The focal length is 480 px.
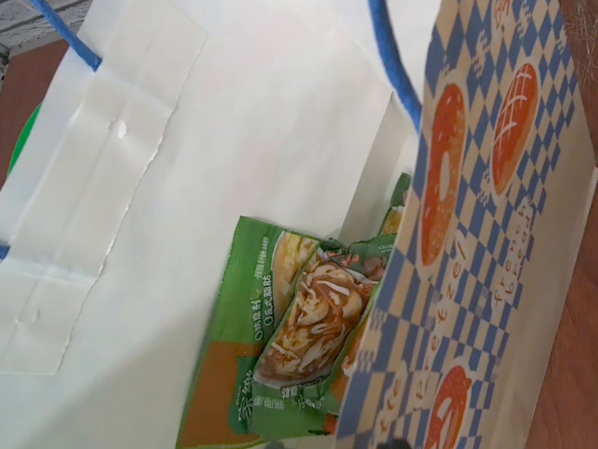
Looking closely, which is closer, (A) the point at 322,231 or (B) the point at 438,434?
(B) the point at 438,434

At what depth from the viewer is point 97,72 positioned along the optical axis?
0.20 m

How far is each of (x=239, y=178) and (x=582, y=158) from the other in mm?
201

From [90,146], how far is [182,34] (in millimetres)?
60

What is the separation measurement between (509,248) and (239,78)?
0.15m

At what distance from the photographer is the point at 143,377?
0.26 metres

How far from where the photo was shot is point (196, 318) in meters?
0.27

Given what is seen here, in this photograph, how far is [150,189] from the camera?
0.765 ft

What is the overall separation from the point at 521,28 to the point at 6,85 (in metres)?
0.86

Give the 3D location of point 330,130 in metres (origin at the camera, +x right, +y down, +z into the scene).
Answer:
(0.020, -0.055, 0.297)

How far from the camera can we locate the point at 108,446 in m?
0.24

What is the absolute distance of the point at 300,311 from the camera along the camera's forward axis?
11.66 inches

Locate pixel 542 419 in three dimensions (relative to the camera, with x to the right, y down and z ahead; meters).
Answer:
(0.158, 0.116, 0.305)

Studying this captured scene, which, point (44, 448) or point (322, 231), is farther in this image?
point (322, 231)

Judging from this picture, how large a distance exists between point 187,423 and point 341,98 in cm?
19.2

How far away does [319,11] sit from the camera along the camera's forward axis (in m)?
0.24

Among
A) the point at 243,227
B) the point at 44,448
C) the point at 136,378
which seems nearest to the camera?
the point at 44,448

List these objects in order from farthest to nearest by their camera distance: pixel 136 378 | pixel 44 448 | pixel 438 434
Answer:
1. pixel 136 378
2. pixel 44 448
3. pixel 438 434

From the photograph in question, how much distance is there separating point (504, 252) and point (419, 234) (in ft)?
0.36

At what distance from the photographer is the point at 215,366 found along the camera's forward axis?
0.933 feet

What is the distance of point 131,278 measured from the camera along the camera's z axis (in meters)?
0.24

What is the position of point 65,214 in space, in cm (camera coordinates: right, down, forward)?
(-9.4, -0.5, 20.8)
